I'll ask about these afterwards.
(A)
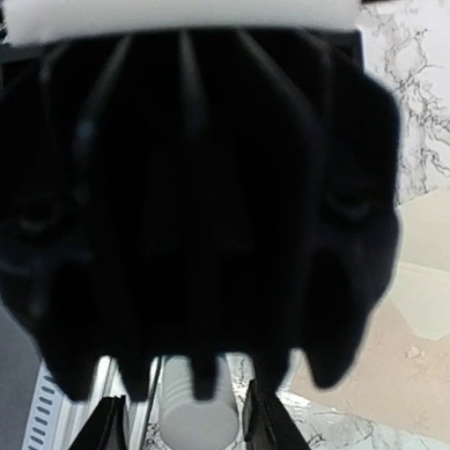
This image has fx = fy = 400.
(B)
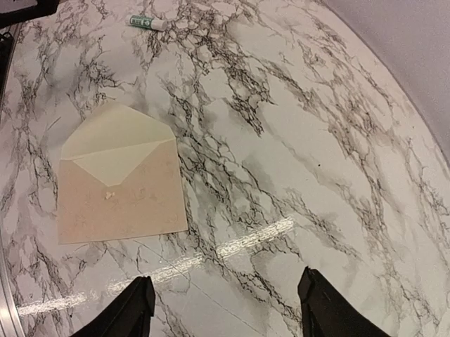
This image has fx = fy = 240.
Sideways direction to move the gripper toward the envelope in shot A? right
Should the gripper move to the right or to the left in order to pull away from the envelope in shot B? right
